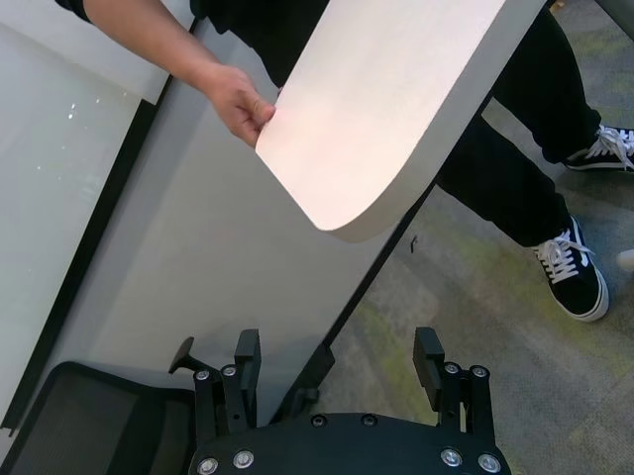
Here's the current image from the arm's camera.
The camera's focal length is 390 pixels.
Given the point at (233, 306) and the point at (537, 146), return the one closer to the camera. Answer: point at (537, 146)
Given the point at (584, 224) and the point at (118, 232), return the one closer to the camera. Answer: point at (584, 224)
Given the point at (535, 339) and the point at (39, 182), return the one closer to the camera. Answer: point at (535, 339)
